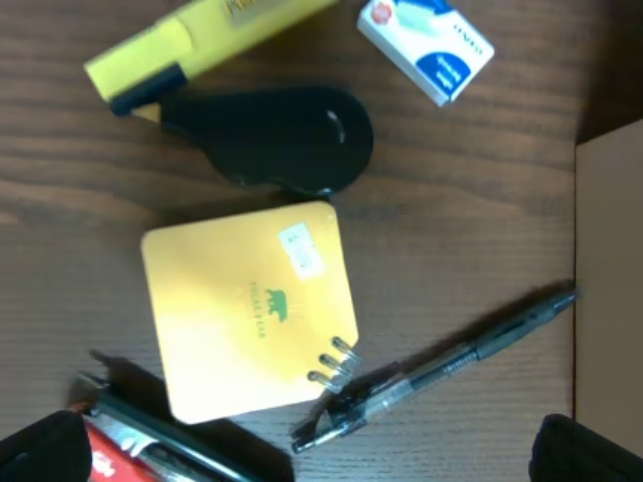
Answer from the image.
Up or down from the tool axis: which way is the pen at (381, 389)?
Down.
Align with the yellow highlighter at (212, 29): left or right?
Left.
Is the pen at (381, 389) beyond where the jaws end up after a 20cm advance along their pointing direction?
No.
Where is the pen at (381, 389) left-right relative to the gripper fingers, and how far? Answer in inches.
Right by 1.3in.
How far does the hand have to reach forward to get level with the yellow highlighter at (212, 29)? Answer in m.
0.147m.
